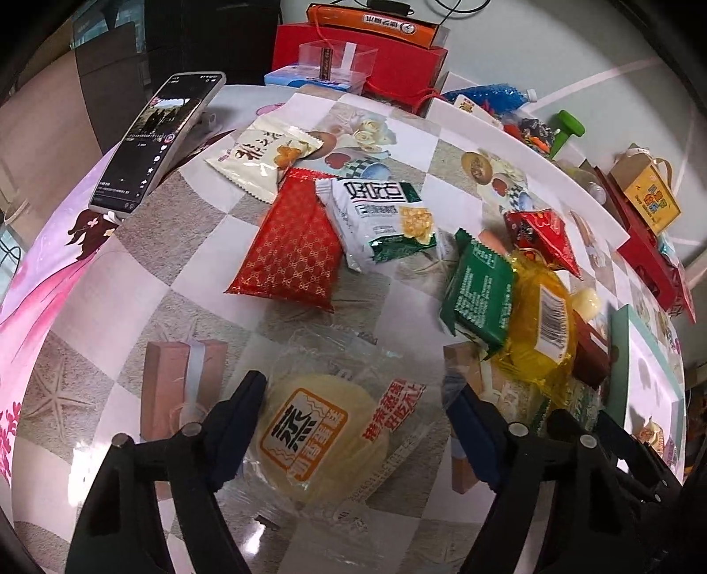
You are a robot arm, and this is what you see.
[request] Guess how far the white-and-green cracker packet at [382, 219] is from the lens.
(1) 151 mm (2) 72 mm (3) 318 mm
[reply] 1
[request] Depth reading at the red patterned pouch at [294, 245]?
(1) 157 mm (2) 320 mm
[reply] 1
[request] Is the yellow cellophane bag at [541, 327] in excess of 270 mm from the lens?
(1) No (2) Yes
[reply] 1
[request] i need the depth for the spot at [149, 147]
(1) 153 mm (2) 71 mm (3) 330 mm (4) 713 mm
[reply] 1
[request] depth of the spot at [160, 294]
(1) 278 mm (2) 134 mm (3) 577 mm
[reply] 2
[request] I'd like the distance from the camera to the spot at [175, 331].
(1) 60 mm (2) 131 mm (3) 41 mm (4) 89 mm
[reply] 2
[request] In three-dimensional space, how far apart are the white-and-green cracker packet at [382, 219] and the red patterned pouch at [294, 245]?
(1) 99 mm (2) 54 mm
[reply] 2
[request] distance from camera to the green biscuit pack at [477, 296]?
(1) 240 mm (2) 149 mm
[reply] 2
